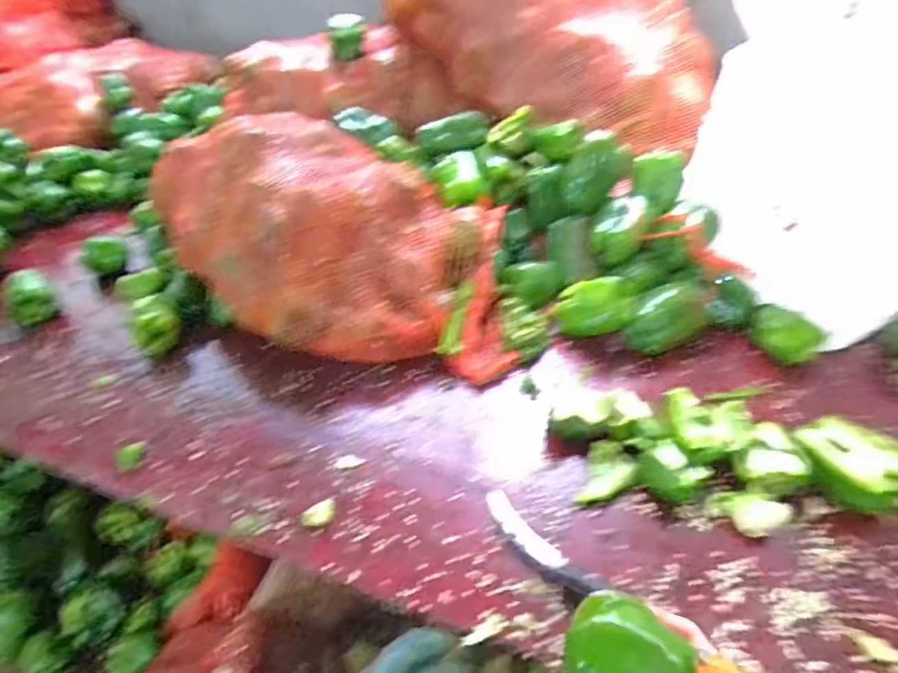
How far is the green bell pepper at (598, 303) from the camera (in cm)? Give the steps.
Opposite edges: (551, 308), (634, 308)
True span ~ 11.9 cm
Span in pixels = 634 - 551 = 83 px
Focal length ~ 550 px
Distance from the camera = focal length * true span / span in pixels = 550 * 11.9 / 83 = 78.9 cm
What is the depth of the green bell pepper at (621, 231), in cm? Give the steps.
Opposite edges: (619, 197), (619, 264)
True span ~ 10.4 cm
Span in pixels = 264 - 197 = 67 px
Distance from the camera = focal length * true span / span in pixels = 550 * 10.4 / 67 = 85.4 cm
